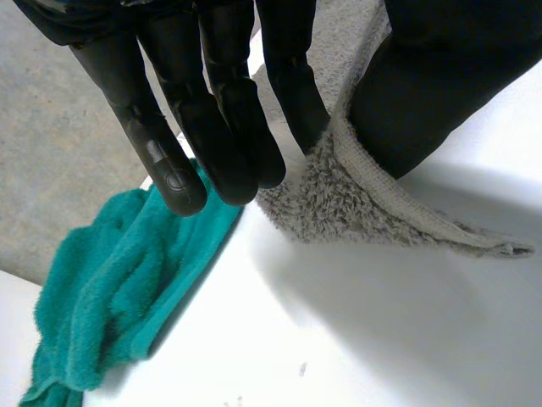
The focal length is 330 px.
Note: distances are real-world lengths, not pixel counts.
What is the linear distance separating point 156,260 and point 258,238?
87mm

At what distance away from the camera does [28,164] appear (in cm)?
57.5

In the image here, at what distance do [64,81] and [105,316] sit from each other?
0.50 metres

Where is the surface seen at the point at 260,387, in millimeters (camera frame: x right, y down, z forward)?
(-5, 83, 151)

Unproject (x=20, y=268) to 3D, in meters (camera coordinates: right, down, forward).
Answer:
(-0.468, 0.115, 0.613)

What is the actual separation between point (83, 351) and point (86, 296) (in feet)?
0.12

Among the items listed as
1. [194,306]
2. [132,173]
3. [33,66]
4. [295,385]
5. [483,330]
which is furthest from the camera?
[132,173]

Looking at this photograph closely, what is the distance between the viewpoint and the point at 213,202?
26.1 centimetres

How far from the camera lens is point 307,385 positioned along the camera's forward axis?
135 mm

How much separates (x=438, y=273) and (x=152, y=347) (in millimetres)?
196

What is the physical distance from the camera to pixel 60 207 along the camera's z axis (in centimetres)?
61.4

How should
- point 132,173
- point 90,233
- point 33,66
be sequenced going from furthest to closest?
point 132,173
point 33,66
point 90,233

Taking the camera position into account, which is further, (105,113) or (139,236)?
(105,113)

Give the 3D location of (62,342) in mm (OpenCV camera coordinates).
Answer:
(-166, 107, 261)

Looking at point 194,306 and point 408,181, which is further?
point 194,306

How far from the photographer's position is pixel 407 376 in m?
0.12

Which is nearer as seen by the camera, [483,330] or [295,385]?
[483,330]

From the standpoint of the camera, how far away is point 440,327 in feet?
0.39

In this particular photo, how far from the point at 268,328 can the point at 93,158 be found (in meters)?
0.58

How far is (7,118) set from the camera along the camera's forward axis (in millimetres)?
546

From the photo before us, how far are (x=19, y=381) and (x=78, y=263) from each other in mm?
212

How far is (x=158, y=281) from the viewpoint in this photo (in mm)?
250

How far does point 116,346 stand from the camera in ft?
0.76
